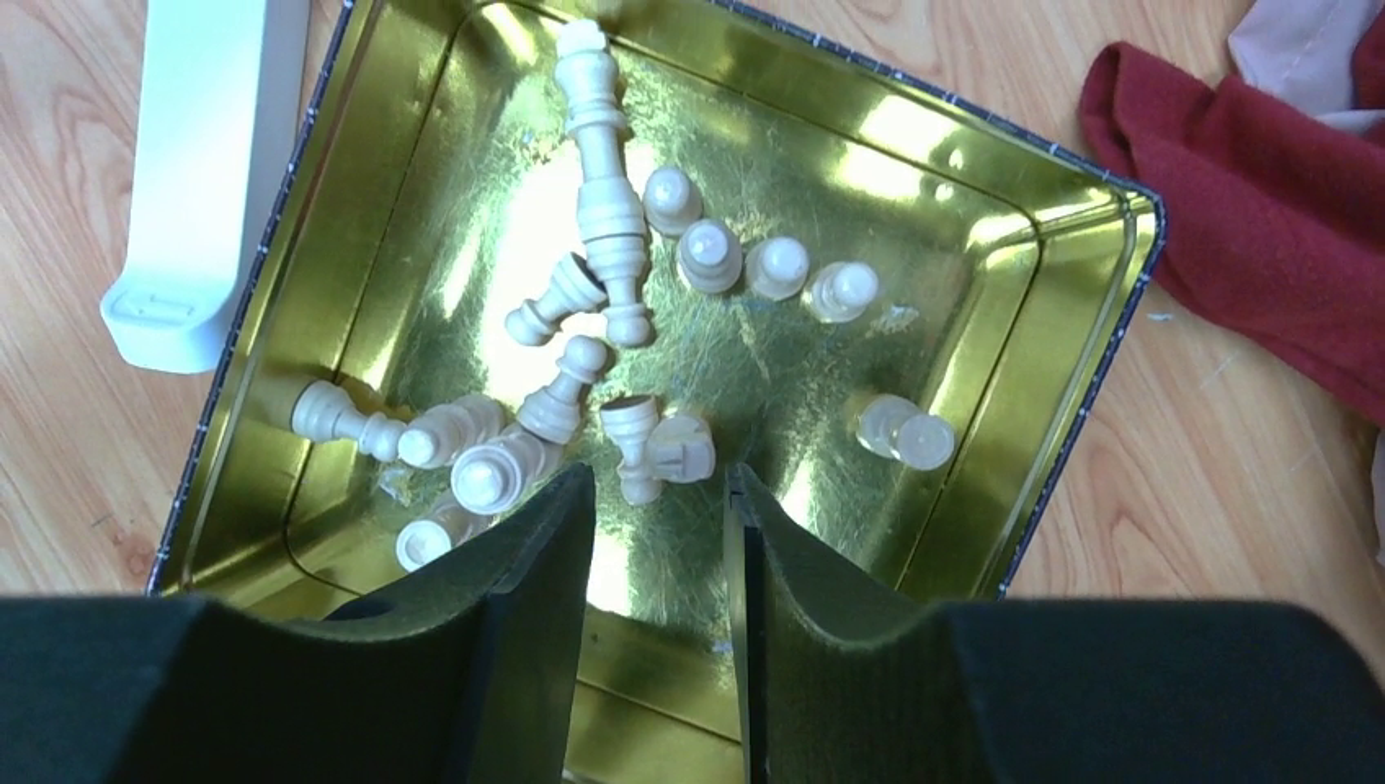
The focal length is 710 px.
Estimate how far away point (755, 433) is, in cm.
19.7
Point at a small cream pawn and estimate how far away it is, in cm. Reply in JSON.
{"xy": [551, 412], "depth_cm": 18.1}
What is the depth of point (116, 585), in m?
0.207
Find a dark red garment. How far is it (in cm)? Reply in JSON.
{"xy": [1266, 180], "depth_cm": 16.4}
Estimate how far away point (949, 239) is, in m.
0.191
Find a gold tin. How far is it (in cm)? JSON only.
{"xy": [833, 154], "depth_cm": 18.9}
